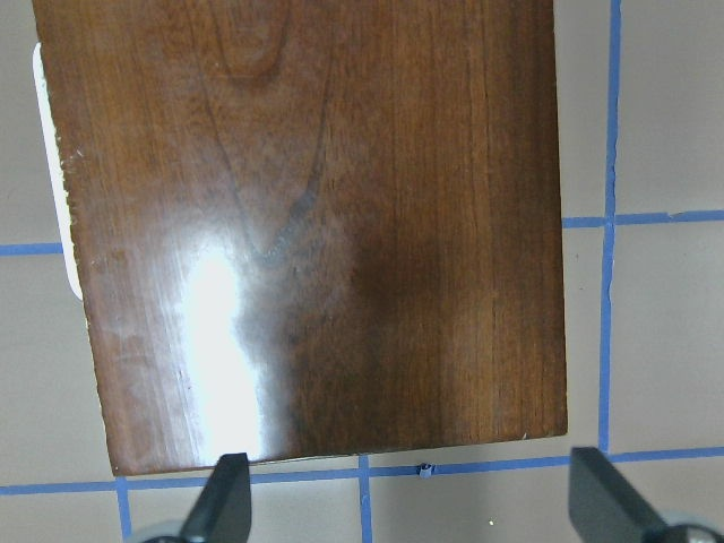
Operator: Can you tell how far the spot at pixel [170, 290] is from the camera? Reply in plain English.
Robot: From the viewpoint of this photo, the spot at pixel [170, 290] is 28.2 cm away.
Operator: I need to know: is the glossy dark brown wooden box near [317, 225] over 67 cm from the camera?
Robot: No.
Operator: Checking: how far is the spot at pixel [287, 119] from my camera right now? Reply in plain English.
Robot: The distance between the lens and the spot at pixel [287, 119] is 27.1 cm.
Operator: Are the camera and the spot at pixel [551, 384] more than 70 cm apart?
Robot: No.
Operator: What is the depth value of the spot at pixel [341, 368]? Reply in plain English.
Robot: The spot at pixel [341, 368] is at a depth of 29.2 cm.
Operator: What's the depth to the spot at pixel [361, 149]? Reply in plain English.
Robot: The spot at pixel [361, 149] is at a depth of 27.5 cm.
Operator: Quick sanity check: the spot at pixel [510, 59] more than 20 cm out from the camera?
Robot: Yes.
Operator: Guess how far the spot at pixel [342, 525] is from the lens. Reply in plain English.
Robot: The image puts the spot at pixel [342, 525] at a depth of 53.2 cm.
